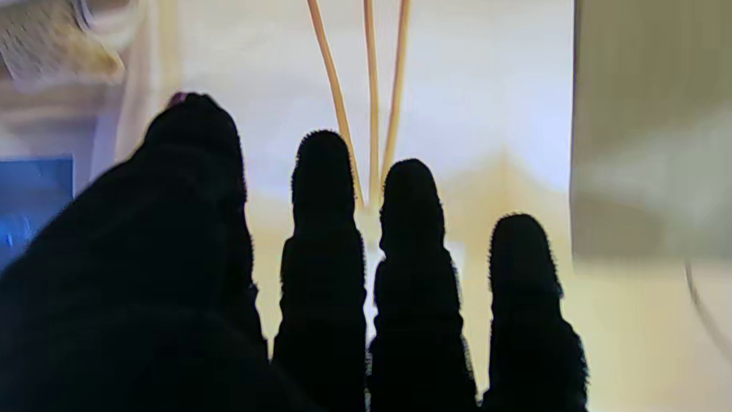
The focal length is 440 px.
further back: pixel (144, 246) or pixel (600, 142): Pixel (600, 142)
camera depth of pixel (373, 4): 53.6 centimeters
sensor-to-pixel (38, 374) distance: 4.9 centimeters
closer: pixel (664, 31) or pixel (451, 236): Pixel (664, 31)
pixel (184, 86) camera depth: 62.4 centimeters
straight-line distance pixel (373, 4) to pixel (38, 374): 55.7 centimeters
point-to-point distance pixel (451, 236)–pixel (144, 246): 55.7 centimeters
